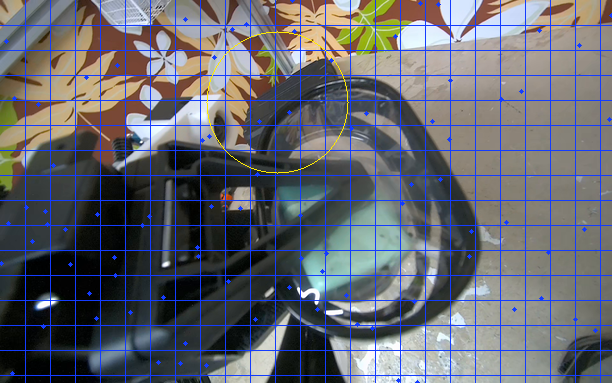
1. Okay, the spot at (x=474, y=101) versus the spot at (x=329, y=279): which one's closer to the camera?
The spot at (x=329, y=279).
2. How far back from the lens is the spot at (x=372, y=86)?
9.5 cm.
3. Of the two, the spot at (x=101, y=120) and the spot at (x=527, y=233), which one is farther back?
The spot at (x=101, y=120).
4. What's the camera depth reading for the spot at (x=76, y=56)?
39.1 cm.
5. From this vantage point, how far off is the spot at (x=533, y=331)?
20.7 cm.
